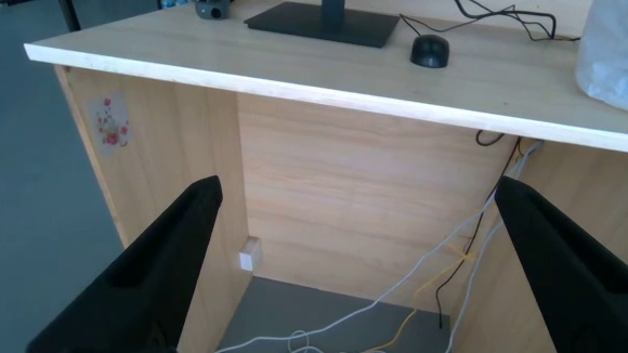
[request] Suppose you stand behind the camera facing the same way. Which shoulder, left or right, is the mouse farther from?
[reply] Left.
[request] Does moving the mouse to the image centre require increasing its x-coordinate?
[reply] No.
